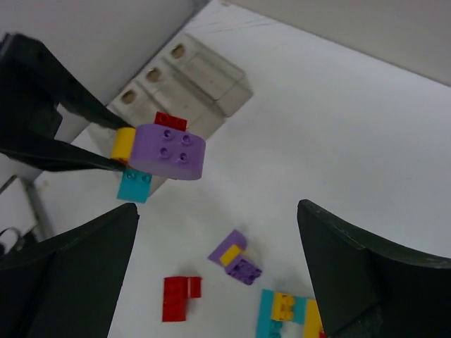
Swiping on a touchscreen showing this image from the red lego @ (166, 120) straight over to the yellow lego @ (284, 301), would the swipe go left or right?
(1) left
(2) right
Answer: (2)
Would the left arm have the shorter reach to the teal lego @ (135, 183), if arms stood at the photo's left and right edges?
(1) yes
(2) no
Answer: (1)
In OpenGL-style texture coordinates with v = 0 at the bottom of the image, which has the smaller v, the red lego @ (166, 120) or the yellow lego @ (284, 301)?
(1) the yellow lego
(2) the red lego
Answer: (1)
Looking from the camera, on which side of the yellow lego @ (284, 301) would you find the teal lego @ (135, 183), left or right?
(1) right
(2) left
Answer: (2)
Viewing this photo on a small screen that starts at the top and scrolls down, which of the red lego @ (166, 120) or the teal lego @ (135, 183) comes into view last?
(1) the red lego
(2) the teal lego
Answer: (2)
